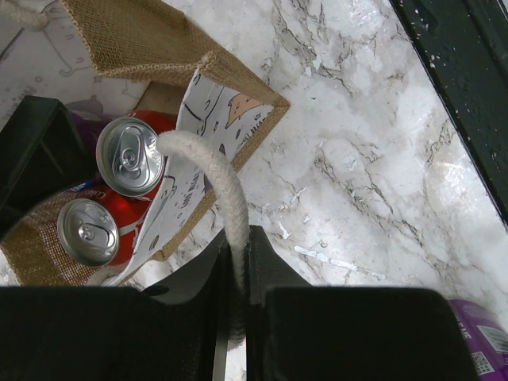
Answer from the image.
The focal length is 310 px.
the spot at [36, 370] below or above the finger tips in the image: below
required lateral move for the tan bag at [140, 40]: left
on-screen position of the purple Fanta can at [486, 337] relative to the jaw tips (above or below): below
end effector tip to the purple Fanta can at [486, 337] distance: 20.6 centimeters
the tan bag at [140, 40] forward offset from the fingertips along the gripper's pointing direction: 11.6 centimeters
